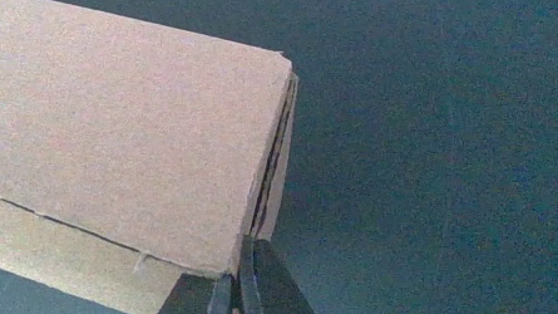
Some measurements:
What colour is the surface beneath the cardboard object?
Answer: The surface is a dark blue-green.
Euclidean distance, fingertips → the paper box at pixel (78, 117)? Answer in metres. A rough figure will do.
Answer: 0.04 meters
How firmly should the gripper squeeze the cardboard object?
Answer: Gently, so it doesn't crush
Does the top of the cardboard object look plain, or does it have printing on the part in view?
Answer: Plain, with no visible printing
